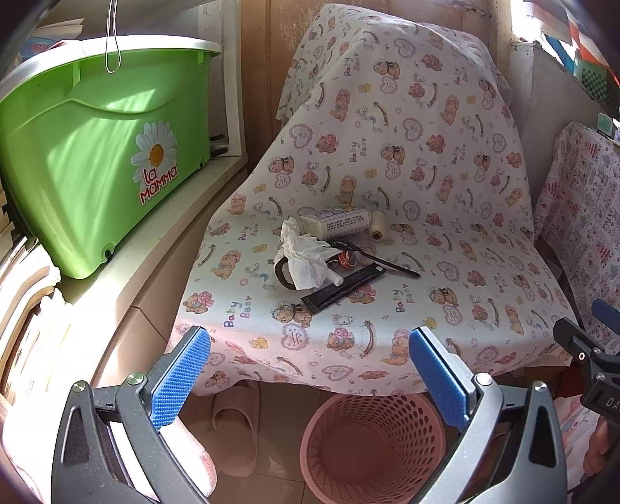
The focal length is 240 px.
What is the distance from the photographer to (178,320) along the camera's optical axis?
0.705 feet

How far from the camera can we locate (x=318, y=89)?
0.862ft

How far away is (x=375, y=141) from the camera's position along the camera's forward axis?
30.8 centimetres

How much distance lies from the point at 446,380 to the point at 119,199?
1.178 feet

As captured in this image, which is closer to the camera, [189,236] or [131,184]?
[131,184]

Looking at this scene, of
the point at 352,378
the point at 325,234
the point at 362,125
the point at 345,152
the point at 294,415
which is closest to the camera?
the point at 352,378

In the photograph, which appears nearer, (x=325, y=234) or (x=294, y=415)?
(x=325, y=234)

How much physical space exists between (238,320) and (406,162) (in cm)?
31.6

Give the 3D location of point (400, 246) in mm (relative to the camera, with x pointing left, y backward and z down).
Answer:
(-124, -304, -17)

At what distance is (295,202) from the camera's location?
0.361 metres

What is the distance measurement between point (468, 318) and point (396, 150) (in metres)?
0.251

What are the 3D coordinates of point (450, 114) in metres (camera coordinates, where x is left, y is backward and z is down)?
(-0.213, -0.261, -0.216)

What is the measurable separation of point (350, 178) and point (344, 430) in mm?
551

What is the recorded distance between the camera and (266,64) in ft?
1.601

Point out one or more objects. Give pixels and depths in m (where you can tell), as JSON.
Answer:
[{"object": "black wrapper", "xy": [343, 289], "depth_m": 0.241}, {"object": "thread spool", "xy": [377, 231]}, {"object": "pink mesh basket", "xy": [372, 446]}, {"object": "black spoon", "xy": [378, 258], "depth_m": 0.273}, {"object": "crumpled white tissue", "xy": [306, 258], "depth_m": 0.236}, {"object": "bear-print cloth", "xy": [407, 175], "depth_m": 0.331}]

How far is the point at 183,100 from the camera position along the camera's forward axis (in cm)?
29.6

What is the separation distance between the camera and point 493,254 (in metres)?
0.299

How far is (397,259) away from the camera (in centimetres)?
28.4
